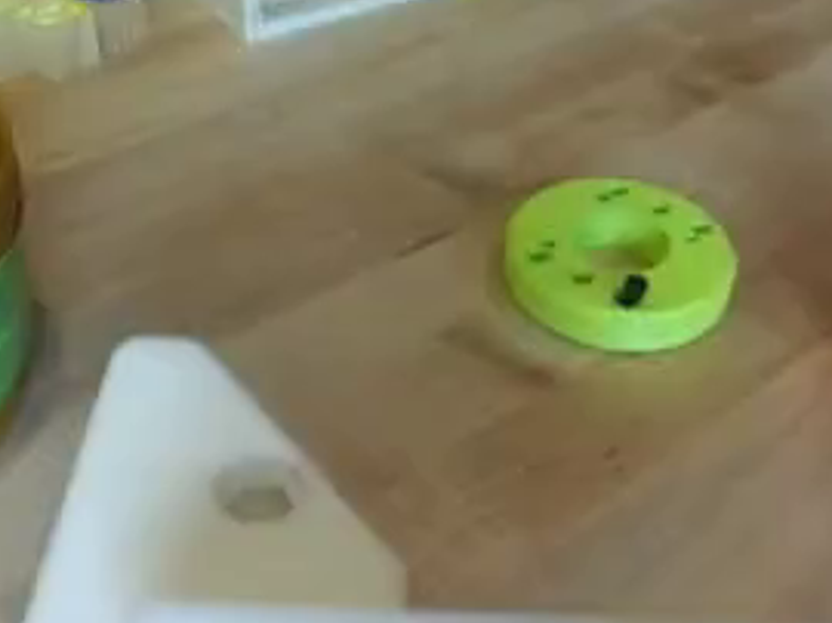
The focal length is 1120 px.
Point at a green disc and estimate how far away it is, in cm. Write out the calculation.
Pixel: (614, 248)
Opposite edges: (506, 265), (734, 265)
Size in pixels = 734 - 506 = 228 px
Actual size ≈ 8.9 cm
Distance from the camera = focal length * actual size / size in pixels = 1120 * 8.9 / 228 = 43.7 cm
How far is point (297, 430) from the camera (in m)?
0.39
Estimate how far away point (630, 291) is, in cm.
41.9
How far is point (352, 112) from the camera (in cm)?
56.0
